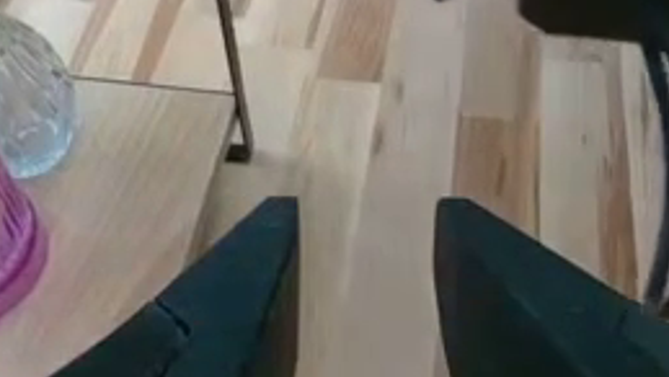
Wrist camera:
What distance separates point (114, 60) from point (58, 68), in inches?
5.4 inches
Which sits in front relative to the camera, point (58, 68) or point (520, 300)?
Point (520, 300)
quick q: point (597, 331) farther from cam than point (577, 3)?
No
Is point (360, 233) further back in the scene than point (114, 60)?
No
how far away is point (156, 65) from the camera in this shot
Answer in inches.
19.4 inches
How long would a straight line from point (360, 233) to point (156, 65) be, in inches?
6.7 inches
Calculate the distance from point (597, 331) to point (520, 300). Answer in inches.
0.3 inches
